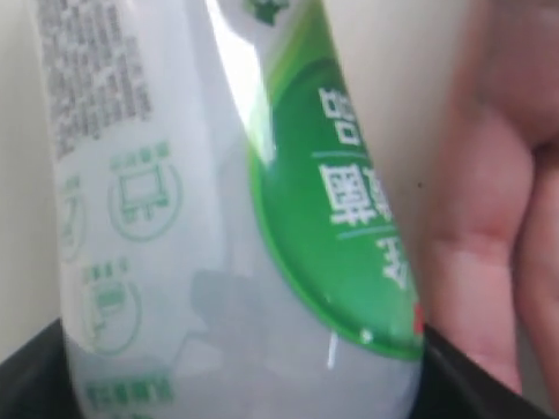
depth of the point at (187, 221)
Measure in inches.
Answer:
3.5
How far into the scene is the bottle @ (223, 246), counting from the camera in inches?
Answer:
3.5
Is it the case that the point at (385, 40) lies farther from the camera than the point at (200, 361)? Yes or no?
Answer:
yes
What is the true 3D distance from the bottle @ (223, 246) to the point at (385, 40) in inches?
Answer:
4.2
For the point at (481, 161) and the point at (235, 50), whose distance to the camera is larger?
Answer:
point at (481, 161)
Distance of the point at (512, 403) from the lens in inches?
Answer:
3.5
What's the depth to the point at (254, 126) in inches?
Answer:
3.6
